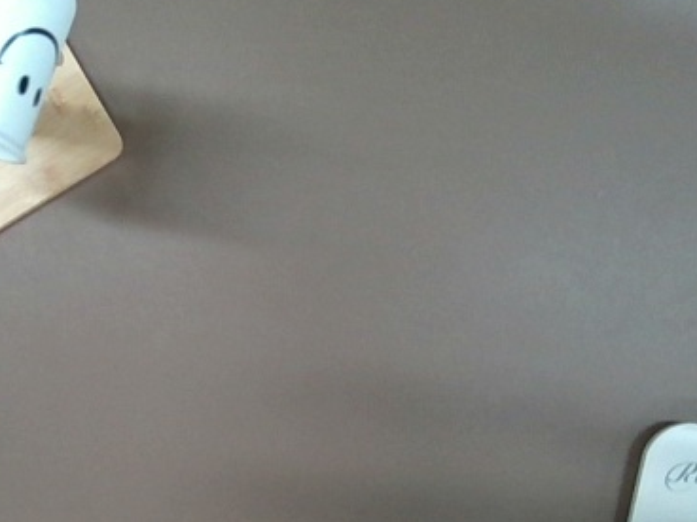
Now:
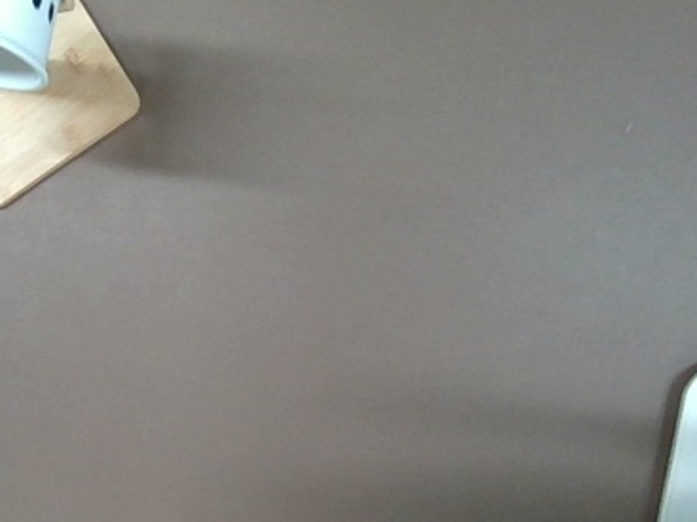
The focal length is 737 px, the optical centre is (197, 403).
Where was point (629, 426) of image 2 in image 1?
[593, 478]
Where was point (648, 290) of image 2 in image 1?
[613, 350]
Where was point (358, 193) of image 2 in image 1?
[337, 245]
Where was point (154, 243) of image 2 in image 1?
[132, 286]
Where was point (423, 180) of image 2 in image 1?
[401, 235]
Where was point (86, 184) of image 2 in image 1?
[65, 224]
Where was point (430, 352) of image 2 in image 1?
[403, 404]
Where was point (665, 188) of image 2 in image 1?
[633, 253]
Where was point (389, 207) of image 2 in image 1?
[367, 260]
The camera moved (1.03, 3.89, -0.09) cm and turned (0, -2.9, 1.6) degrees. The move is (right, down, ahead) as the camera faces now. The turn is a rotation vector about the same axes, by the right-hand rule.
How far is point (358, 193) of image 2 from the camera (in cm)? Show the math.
In image 1: (337, 245)
Lens distortion: small
With the camera's turn undone = (337, 245) rotated by (0, 2.9, -1.6) degrees = (372, 239)
Parallax in y = 239 - 193 = 46 px
Pixels from centre = 239 - 403 = -164 px
Depth = (focal length × move down - pixels from centre × move ahead) / parallax = (737 × 3.89 - (-164) × (-0.09)) / 46 = (2866.93 - 14.76) / 46 = 2852.17 / 46 = 62.0 cm
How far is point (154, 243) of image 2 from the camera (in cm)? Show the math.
In image 1: (132, 286)
Lens distortion: small
With the camera's turn undone = (132, 286) rotated by (0, 2.9, -1.6) degrees = (166, 288)
Parallax in y = 288 - 243 = 45 px
Pixels from centre = 288 - 403 = -115 px
Depth = (focal length × move down - pixels from centre × move ahead) / parallax = (737 × 3.89 - (-115) × (-0.09)) / 45 = (2866.93 - 10.35) / 45 = 2856.58 / 45 = 63.5 cm
